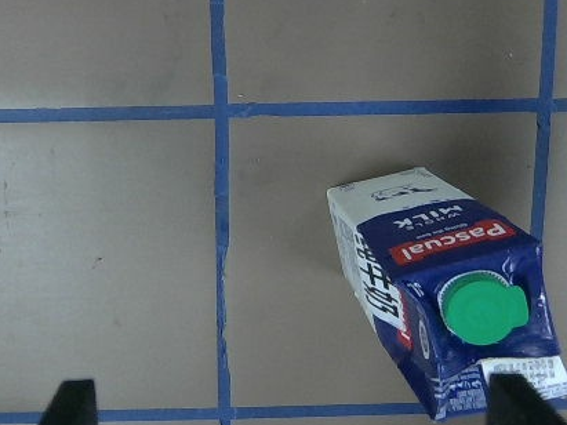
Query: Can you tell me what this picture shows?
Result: A blue and white Pascual whole milk carton with a green cap stands on a grey surface marked with a grid of blue lines, with dark gripper tips at the bottom edge.
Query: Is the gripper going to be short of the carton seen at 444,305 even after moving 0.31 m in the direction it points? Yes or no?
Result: no
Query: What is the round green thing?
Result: A screw cap
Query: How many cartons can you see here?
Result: There is one carton.
